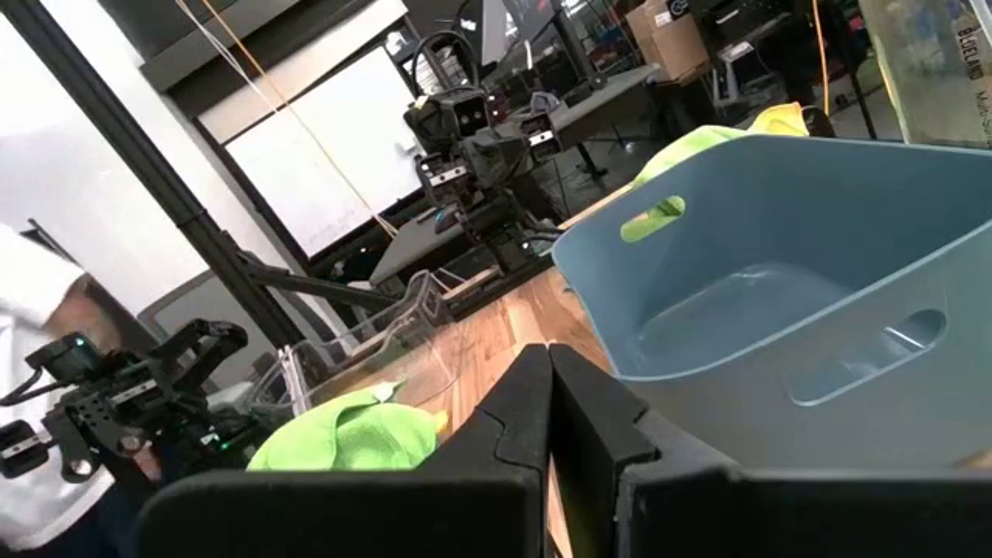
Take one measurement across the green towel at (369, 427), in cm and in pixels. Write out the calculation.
True span ≈ 14.7 cm
Opposite edges: (278, 430), (435, 425)
Span in pixels = √((435 − 278)² + (430 − 425)²) = 157 px
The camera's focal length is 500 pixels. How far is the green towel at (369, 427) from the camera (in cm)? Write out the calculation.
Depth = focal length × true span / span in pixels = 500 × 14.7 / 157 = 46.8 cm
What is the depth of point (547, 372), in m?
0.089
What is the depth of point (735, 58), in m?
2.305
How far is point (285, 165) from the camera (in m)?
3.513
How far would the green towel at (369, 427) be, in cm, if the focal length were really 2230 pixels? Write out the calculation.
Depth = focal length × true span / span in pixels = 2230 × 14.7 / 157 = 208.8 cm
